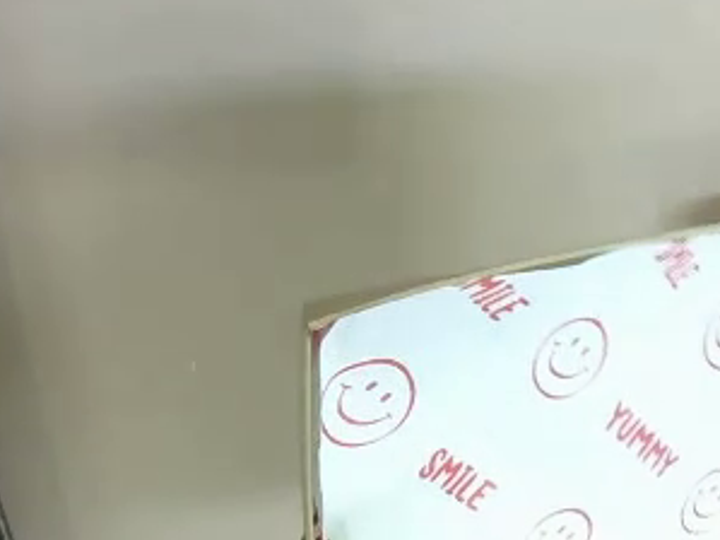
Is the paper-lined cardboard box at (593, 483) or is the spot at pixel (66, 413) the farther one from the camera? The spot at pixel (66, 413).
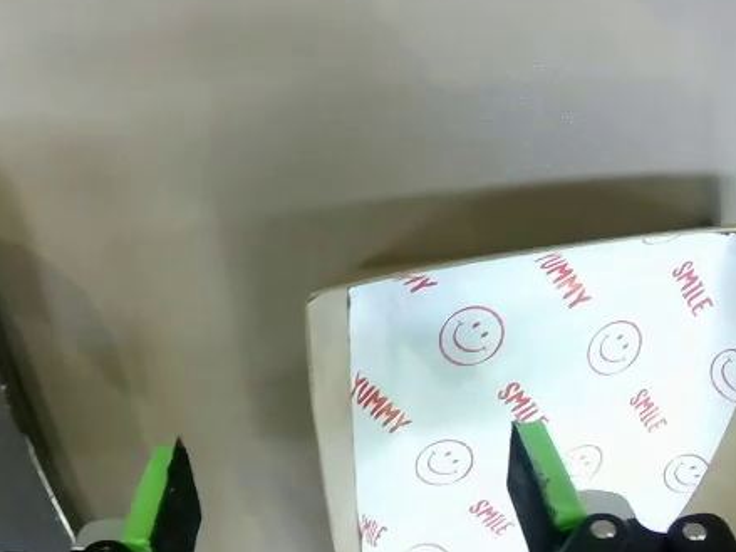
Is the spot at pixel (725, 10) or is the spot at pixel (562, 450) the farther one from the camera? The spot at pixel (562, 450).
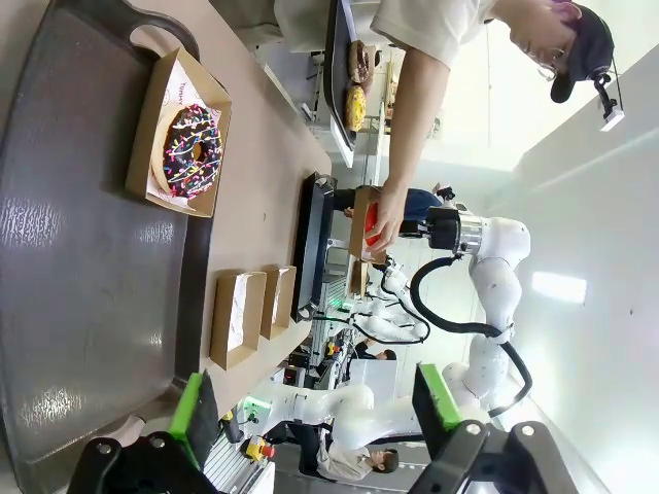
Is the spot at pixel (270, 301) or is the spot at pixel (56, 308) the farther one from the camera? The spot at pixel (270, 301).
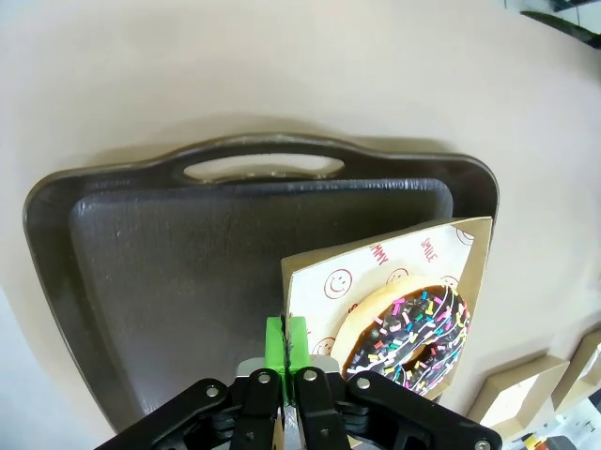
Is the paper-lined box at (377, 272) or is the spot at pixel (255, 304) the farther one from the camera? The spot at pixel (255, 304).
